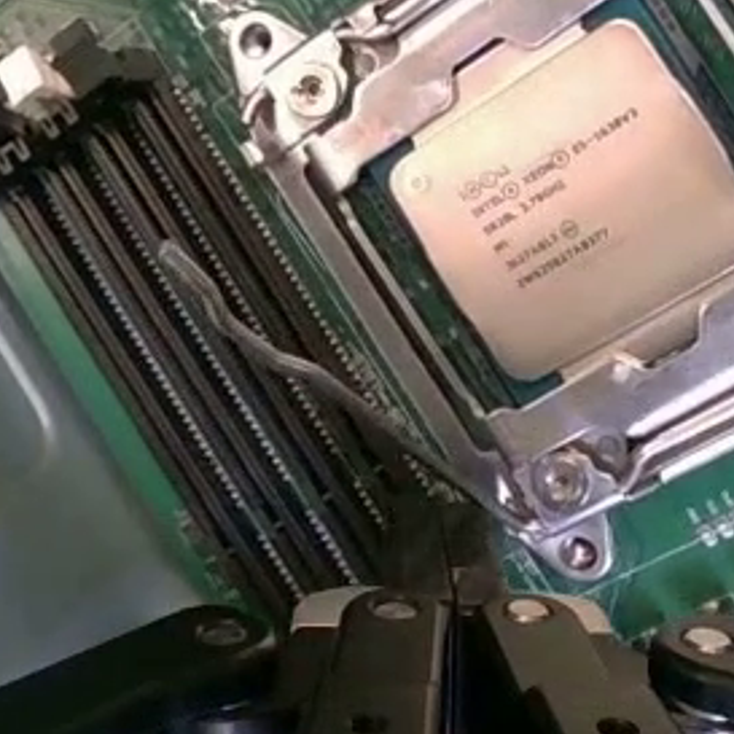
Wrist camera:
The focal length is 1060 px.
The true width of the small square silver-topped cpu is 43 millimetres.
